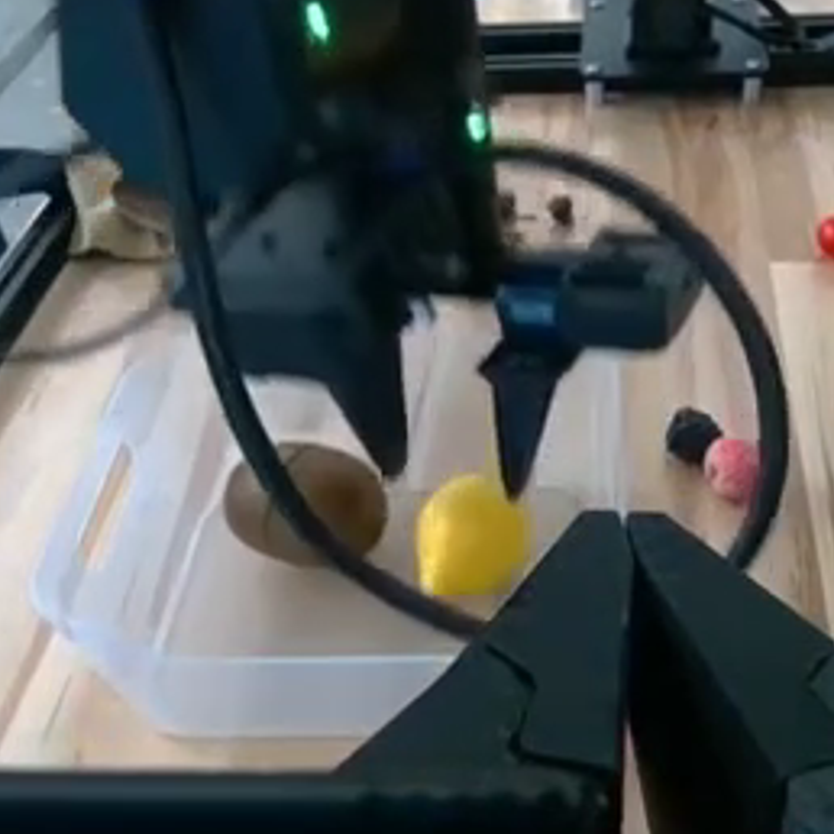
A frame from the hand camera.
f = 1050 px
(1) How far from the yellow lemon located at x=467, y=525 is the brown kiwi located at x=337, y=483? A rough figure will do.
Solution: About 55 mm
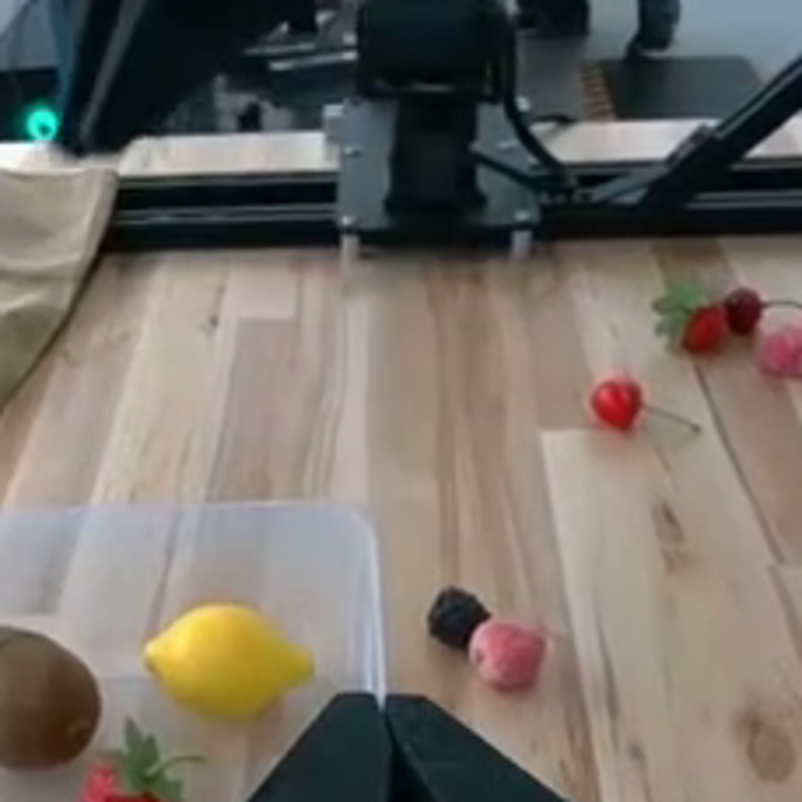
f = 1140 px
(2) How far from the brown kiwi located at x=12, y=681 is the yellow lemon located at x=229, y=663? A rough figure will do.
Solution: About 79 mm
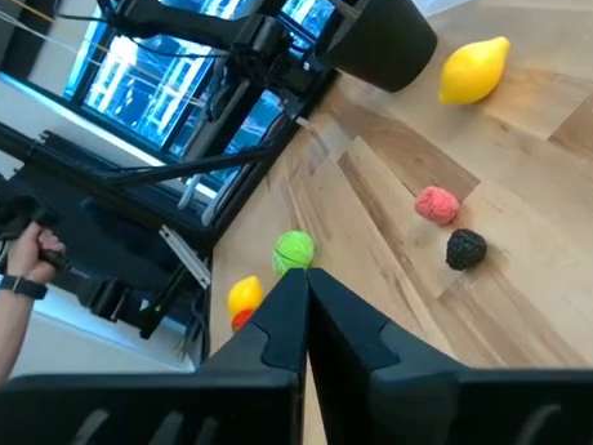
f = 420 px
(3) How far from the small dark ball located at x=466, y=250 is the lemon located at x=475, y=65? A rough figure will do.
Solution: About 166 mm
